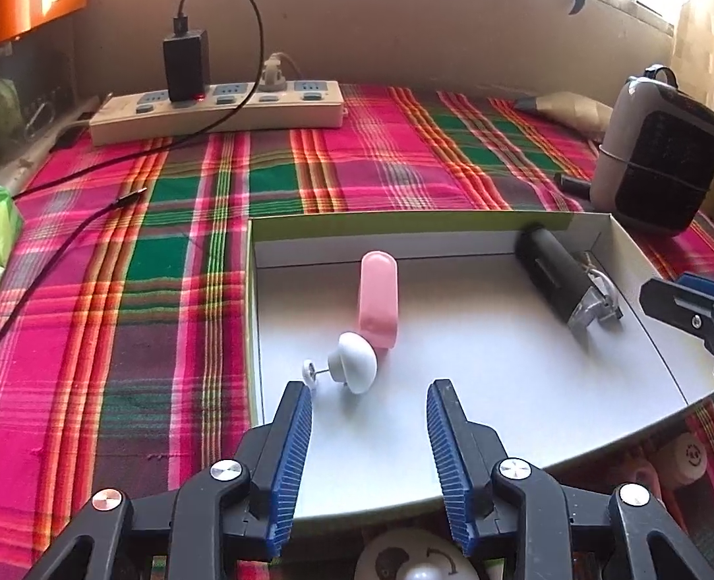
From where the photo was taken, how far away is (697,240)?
0.320 metres

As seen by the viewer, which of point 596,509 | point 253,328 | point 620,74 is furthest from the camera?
point 620,74

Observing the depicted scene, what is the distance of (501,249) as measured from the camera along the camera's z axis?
248 millimetres

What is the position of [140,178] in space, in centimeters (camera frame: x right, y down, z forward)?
(-17.5, -8.9, 28.5)

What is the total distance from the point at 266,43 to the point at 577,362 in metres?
0.490

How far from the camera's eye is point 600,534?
0.196 feet

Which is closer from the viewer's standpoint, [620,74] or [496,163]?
[496,163]

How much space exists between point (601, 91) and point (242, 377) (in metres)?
0.665

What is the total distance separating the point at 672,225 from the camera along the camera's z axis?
0.923ft

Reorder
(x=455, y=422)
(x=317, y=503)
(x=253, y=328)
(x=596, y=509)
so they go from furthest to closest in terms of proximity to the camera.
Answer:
(x=253, y=328) → (x=317, y=503) → (x=455, y=422) → (x=596, y=509)

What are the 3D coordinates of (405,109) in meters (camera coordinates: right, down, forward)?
(0.054, -0.203, 0.423)

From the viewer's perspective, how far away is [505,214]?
0.750ft

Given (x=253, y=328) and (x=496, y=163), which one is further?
(x=496, y=163)

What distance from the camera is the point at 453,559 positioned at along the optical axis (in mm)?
112

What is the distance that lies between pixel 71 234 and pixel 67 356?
96 mm

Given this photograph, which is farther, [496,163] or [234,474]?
[496,163]

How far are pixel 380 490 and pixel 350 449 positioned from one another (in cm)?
2.2

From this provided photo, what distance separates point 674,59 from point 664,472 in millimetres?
574

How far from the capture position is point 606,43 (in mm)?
456

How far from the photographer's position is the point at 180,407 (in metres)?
0.164

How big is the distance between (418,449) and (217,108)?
1.077ft

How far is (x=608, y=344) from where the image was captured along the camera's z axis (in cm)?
20.9

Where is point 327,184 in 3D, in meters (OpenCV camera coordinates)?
(-0.022, -0.078, 0.293)
